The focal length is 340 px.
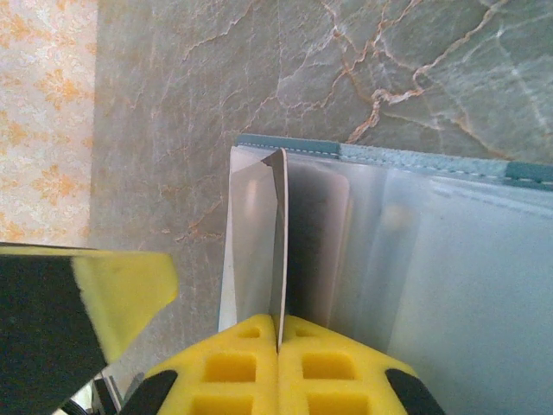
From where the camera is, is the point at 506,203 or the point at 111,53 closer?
the point at 506,203

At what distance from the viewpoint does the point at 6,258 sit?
3.70 inches

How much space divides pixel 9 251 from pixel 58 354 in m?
0.036

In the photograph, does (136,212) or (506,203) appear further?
(136,212)

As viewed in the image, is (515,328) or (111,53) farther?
(111,53)

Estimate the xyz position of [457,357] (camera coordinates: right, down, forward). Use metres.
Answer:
(0.037, 0.032, 0.071)

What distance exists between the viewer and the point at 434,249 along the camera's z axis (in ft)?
0.242

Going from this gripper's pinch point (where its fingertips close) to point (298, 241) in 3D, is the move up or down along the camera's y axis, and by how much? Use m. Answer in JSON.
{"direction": "up", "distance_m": 0.023}

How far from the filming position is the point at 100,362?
0.341 ft

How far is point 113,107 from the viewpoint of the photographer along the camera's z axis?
342 mm

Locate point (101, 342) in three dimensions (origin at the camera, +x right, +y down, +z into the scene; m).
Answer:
(-0.056, 0.043, 0.104)

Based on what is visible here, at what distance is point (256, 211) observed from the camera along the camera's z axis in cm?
12.8

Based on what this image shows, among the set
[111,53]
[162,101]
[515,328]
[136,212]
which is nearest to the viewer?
[515,328]

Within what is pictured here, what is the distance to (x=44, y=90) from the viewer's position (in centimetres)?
48.1

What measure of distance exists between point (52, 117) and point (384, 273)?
56.1 centimetres

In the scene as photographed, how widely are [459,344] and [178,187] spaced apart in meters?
0.166

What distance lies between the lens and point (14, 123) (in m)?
0.465

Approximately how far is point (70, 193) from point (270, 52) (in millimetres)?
501

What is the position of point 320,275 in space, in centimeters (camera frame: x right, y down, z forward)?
(1.2, 2.1, 10.0)

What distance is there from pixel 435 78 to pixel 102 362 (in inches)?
4.84

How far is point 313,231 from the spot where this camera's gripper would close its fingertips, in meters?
0.030

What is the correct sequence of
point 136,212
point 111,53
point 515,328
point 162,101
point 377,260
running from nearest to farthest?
1. point 515,328
2. point 377,260
3. point 162,101
4. point 136,212
5. point 111,53

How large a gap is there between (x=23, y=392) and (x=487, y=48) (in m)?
0.143

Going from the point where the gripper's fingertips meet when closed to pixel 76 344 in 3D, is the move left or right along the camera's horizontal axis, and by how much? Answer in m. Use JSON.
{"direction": "left", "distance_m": 0.062}

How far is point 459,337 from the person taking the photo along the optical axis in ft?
0.230

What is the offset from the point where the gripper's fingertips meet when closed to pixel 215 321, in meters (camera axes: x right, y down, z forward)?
(-0.031, 0.020, 0.066)

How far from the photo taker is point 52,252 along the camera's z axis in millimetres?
107
